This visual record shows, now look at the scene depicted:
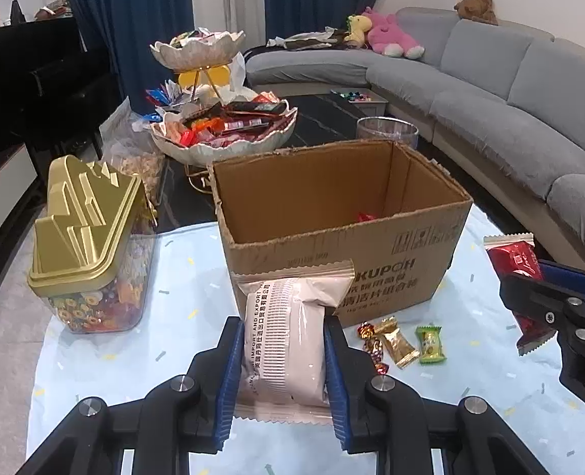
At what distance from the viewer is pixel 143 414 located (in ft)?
0.190

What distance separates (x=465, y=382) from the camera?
0.882ft

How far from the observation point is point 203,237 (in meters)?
0.454

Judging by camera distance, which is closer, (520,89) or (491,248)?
(491,248)

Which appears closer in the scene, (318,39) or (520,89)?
(520,89)

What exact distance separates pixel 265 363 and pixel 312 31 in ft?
9.238

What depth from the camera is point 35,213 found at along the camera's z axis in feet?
4.078

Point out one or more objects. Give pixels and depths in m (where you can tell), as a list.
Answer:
- open corrugated cardboard box (336,226)
- ridged gold lid (82,226): 0.280 m
- curved grey fabric sofa (514,104)
- pale pink foil snack packet (285,332): 0.100 m

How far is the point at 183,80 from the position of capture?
1.114 m

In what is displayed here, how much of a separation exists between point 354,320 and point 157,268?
0.892 ft

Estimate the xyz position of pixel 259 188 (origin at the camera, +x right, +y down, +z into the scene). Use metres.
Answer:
(-0.038, -0.056, 0.353)

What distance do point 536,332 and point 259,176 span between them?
0.301 meters

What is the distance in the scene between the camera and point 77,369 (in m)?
0.277

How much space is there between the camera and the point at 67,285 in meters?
0.260

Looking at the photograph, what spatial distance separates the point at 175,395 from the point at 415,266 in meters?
0.272

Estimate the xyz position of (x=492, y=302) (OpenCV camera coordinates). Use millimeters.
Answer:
(265, 83, 345)

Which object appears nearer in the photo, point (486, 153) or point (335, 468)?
point (335, 468)

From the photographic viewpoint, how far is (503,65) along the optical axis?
1.286m
